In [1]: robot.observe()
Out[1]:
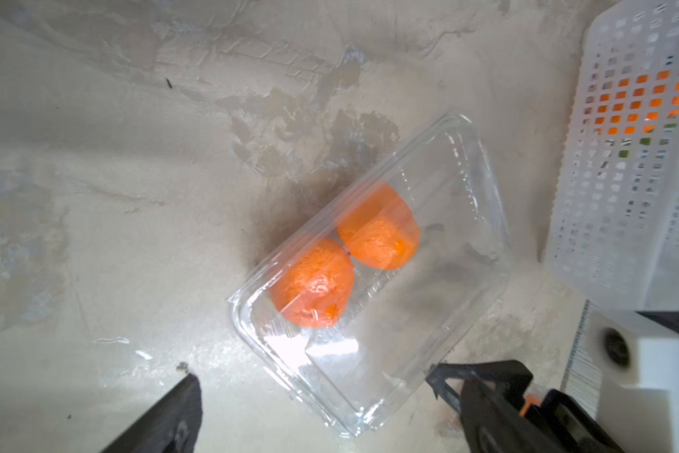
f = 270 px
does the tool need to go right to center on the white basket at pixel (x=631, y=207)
Yes

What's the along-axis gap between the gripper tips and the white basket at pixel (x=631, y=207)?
Around 18.9 cm forward.

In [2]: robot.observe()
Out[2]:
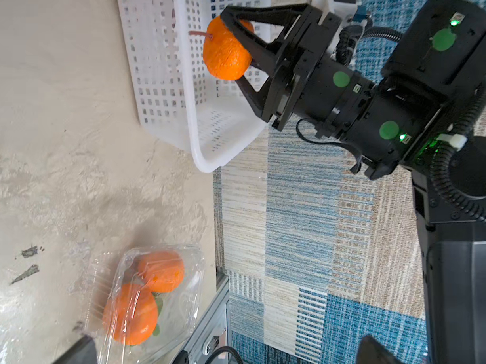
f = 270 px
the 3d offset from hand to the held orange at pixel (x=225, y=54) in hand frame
Head 0.3 cm left, 8.7 cm up and 25.1 cm forward.

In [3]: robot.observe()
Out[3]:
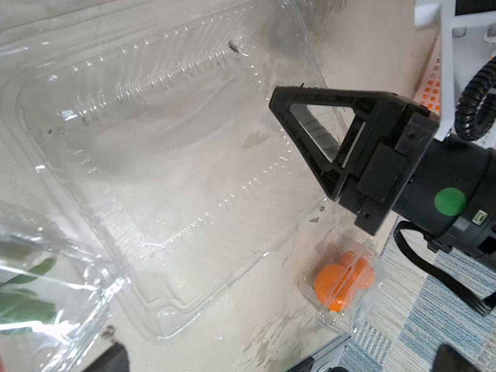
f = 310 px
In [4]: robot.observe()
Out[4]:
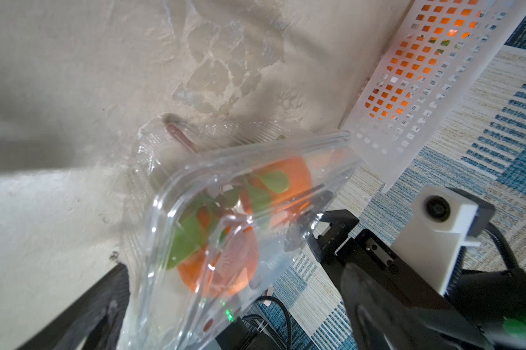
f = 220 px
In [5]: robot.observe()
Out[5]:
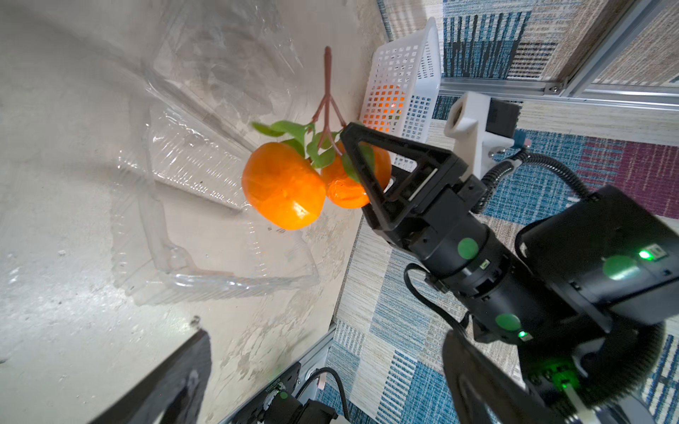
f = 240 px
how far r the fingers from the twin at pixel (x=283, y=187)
About 11.8 cm straight-line.

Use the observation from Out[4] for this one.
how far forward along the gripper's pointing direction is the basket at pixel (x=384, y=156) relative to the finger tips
I'd say 20.5 cm.

